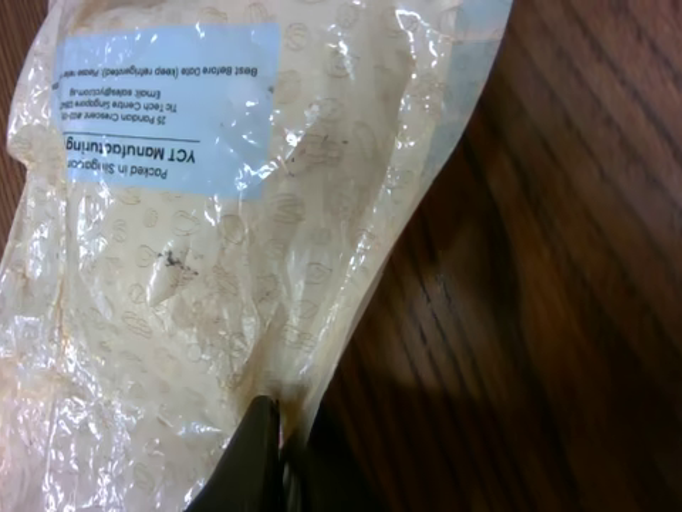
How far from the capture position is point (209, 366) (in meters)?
0.097

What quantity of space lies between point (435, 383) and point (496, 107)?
0.205 ft

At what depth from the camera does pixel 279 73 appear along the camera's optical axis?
83 millimetres

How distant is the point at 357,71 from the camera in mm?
84

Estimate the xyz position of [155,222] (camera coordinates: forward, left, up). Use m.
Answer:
(0.094, 0.039, 0.007)

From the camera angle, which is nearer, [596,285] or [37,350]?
[596,285]

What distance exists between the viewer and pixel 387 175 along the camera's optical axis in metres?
0.091

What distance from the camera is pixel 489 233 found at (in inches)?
4.06

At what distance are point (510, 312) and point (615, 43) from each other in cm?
5.8

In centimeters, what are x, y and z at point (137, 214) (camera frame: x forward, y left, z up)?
(9.4, 4.3, 0.9)

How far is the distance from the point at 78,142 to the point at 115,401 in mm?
65

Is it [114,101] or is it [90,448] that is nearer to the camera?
[114,101]

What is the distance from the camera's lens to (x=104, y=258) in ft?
0.329

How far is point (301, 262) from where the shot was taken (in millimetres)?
93

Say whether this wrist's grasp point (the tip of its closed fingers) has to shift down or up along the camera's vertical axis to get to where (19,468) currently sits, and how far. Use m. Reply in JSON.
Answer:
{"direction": "down", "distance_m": 0.031}

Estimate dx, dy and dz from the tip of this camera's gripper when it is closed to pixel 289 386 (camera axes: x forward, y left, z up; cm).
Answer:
(0.1, 0.3, 0.7)

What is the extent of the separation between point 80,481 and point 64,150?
0.089 meters

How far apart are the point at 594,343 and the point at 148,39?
10.9 centimetres

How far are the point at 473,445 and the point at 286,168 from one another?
0.238 ft

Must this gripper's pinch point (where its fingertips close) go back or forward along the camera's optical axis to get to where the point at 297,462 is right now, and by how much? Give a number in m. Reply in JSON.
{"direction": "back", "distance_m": 0.023}

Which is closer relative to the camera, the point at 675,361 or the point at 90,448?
the point at 675,361

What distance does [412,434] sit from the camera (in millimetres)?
108

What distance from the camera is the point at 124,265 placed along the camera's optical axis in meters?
0.099

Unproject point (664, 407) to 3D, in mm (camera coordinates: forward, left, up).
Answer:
(93, -62, -29)

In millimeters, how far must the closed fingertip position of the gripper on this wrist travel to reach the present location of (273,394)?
8
